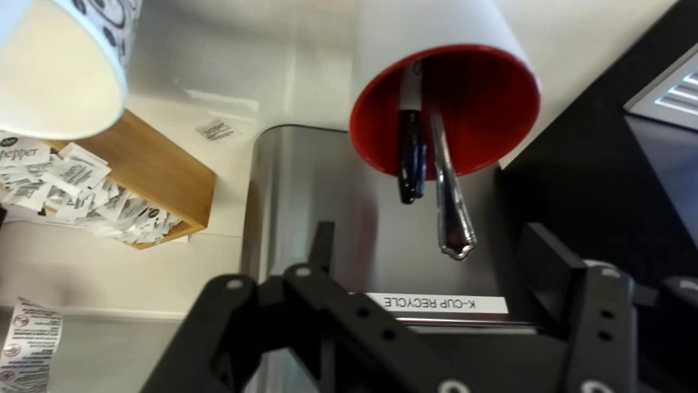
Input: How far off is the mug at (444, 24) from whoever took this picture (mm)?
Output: 164 millimeters
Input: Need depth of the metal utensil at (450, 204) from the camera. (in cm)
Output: 21.8 centimeters
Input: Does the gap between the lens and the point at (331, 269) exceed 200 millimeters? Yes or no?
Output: no
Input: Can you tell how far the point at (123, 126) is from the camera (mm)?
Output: 314 millimeters
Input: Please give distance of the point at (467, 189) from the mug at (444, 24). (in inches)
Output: 8.1 inches
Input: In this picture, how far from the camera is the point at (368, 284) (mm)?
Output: 278 millimeters
